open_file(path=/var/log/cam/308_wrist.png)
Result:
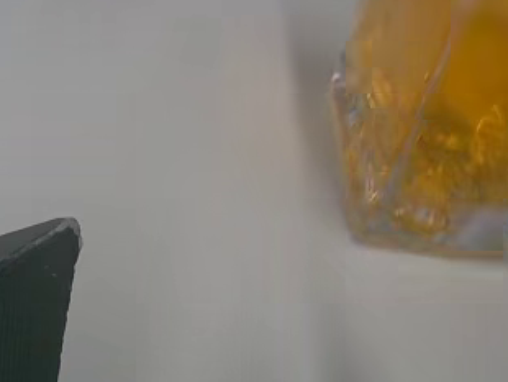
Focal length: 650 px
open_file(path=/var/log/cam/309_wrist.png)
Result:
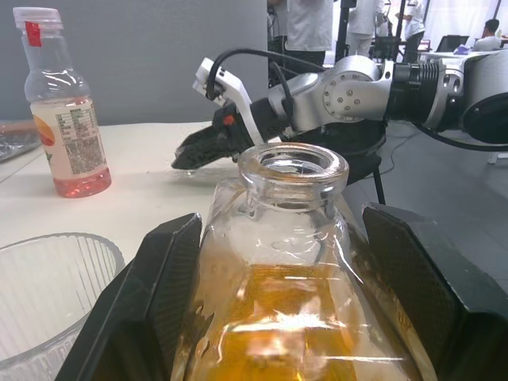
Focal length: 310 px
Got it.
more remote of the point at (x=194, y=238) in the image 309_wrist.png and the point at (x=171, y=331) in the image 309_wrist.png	point at (x=194, y=238) in the image 309_wrist.png
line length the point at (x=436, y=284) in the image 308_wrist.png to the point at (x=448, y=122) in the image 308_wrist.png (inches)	1.9
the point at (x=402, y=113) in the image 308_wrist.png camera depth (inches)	7.0
